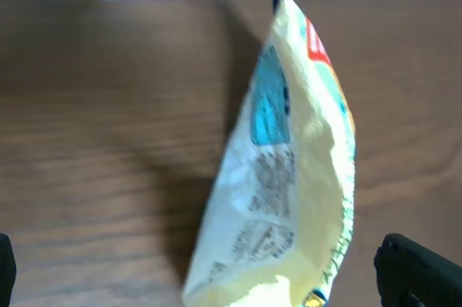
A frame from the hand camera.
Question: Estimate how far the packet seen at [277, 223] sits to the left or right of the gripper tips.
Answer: 0.05 m to the right

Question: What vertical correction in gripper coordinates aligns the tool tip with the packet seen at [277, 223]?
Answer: 0.06 m down

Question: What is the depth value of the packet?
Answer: Approximately 0.20 m

